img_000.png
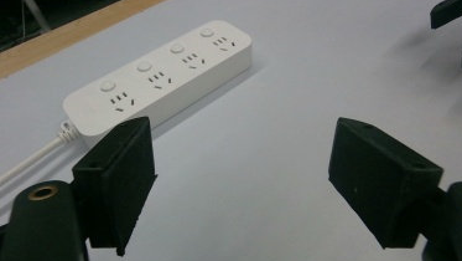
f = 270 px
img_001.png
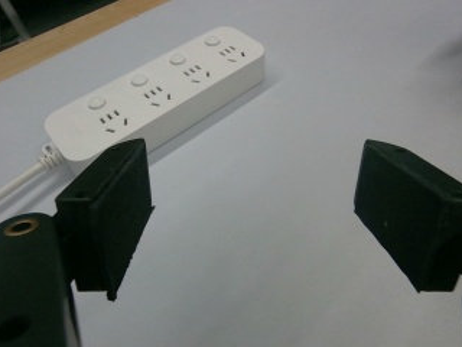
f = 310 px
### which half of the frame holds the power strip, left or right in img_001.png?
left

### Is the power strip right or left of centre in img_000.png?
left

